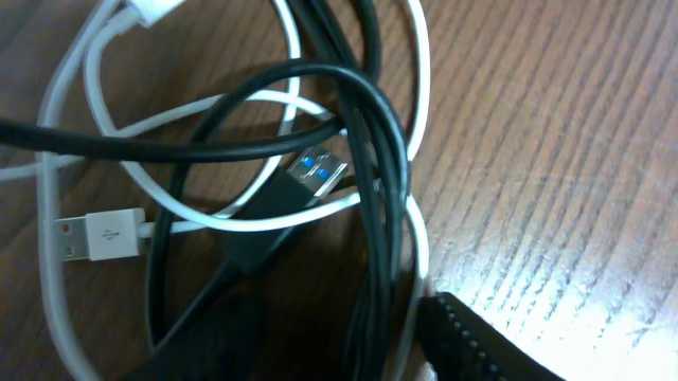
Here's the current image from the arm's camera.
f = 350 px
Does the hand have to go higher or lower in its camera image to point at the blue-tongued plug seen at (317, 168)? Go up.
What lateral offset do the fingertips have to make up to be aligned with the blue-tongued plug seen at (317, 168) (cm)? 0.6 cm left, approximately.
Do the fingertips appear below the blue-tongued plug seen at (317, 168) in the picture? Yes.
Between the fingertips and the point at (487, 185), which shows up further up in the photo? In the photo, the point at (487, 185) appears further up.
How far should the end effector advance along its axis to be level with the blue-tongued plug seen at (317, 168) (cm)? 2.1 cm more.
